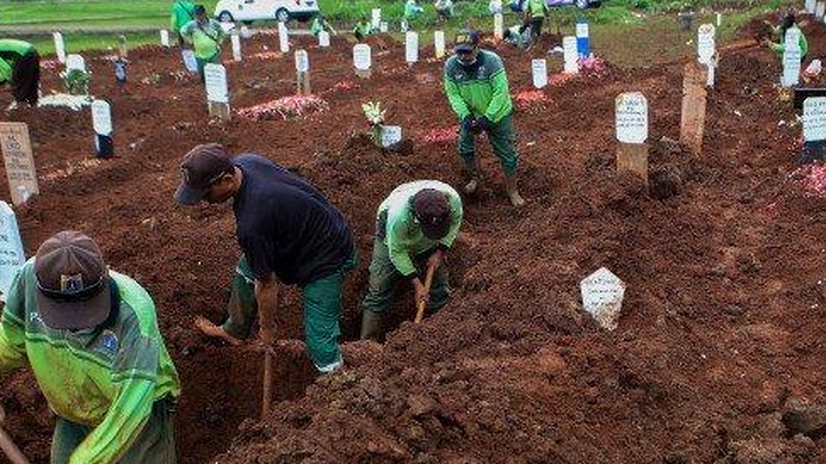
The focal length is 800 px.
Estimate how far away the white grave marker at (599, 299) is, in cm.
495.3
